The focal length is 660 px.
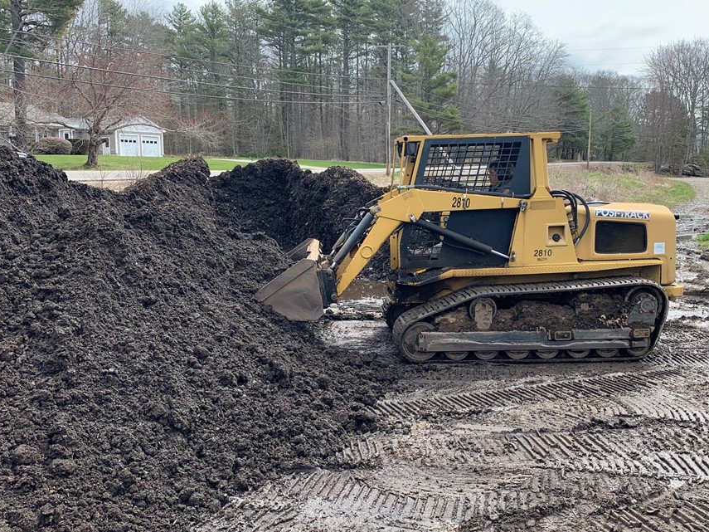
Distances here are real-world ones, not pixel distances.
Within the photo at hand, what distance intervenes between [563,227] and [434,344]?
1.80m

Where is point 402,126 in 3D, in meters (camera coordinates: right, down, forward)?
(3.07, -8.86, 41.83)

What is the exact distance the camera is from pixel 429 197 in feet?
21.6

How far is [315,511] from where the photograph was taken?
13.2 feet

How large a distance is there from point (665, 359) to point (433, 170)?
321 cm

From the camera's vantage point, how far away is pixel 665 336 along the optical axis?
773cm

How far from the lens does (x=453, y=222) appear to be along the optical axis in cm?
674

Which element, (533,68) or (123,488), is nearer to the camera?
(123,488)

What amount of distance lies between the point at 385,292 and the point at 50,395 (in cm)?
624

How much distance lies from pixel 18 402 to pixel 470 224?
4284mm

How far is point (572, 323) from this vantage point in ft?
22.0

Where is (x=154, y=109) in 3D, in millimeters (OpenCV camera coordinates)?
(-8049, -6338, 27266)

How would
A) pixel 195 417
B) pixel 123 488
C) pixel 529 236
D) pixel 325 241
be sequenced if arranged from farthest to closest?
pixel 325 241 → pixel 529 236 → pixel 195 417 → pixel 123 488

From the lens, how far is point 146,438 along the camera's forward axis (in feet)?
14.6

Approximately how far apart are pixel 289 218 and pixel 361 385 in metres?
6.48

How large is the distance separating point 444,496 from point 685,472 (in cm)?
168

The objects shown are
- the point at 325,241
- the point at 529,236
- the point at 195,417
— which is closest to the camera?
the point at 195,417

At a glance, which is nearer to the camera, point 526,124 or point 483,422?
point 483,422

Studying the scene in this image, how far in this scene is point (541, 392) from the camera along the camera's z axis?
5.92m

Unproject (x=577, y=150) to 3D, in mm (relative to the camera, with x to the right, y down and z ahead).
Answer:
(21121, -10922, 61233)

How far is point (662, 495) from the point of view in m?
4.01

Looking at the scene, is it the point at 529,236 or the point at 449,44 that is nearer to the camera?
the point at 529,236

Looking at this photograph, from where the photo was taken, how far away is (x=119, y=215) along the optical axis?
292 inches
